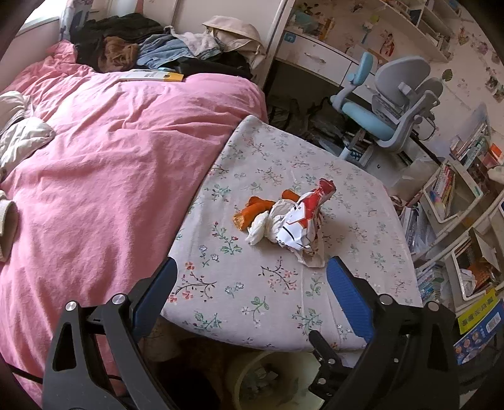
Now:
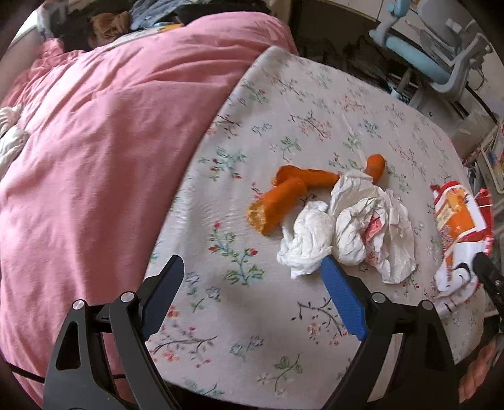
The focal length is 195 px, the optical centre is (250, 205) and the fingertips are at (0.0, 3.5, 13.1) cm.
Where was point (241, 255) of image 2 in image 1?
[229, 239]
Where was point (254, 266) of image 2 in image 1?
[236, 245]
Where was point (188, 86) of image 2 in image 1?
[198, 141]
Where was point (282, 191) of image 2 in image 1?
[252, 208]
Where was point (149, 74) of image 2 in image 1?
[171, 124]
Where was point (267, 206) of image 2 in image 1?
[244, 215]
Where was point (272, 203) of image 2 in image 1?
[247, 213]
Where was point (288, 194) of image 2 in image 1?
[256, 210]
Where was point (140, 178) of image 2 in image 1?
[172, 191]
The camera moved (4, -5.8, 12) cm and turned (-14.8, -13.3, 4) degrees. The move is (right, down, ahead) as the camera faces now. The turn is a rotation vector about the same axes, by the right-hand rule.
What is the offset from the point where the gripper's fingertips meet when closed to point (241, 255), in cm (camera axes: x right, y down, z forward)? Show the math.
Match in image 1: (229, 239)
Lens distortion: small
Without the rotation = (229, 239) rotated by (14.8, 13.3, -4) degrees = (275, 188)
Disparity in y = 188 - 255 = -67 px
Pixels from centre = 188 - 205 = -17 px
Depth = (focal length * move down - pixels from centre * move ahead) / disparity = (195 * (-5.8) - (-17) * 12) / (-67) = (-1131 - (-204)) / (-67) = -927 / (-67) = 13.8 cm
Right of the camera = (x - centre x) * depth / focal length = (241 - 250) * 13.8 / 195 = -0.6 cm
Down from the camera = (y - centre y) * depth / focal length = (255 - 205) * 13.8 / 195 = 3.5 cm
Offset = (right, down, depth) - fingertips = (-0.6, 3.5, 13.8) - (0.0, 3.5, 13.1) = (-0.6, 0.0, 0.7) cm
Between the fingers? maybe
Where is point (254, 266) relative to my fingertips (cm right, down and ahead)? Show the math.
Match in image 1: (236, 245)
Lens distortion: small
Without the rotation = (236, 245) rotated by (14.8, 13.3, -4) degrees = (283, 193)
Disparity in y = 193 - 266 = -73 px
Pixels from centre = 193 - 205 = -12 px
Depth = (focal length * move down - pixels from centre * move ahead) / disparity = (195 * (-5.8) - (-12) * 12) / (-73) = (-1131 - (-144)) / (-73) = -987 / (-73) = 13.5 cm
Right of the camera = (x - centre x) * depth / focal length = (254 - 250) * 13.5 / 195 = 0.3 cm
Down from the camera = (y - centre y) * depth / focal length = (266 - 205) * 13.5 / 195 = 4.2 cm
Offset = (right, down, depth) - fingertips = (0.3, 4.2, 13.5) - (0.0, 3.5, 13.1) = (0.3, 0.7, 0.4) cm
Between the fingers? yes
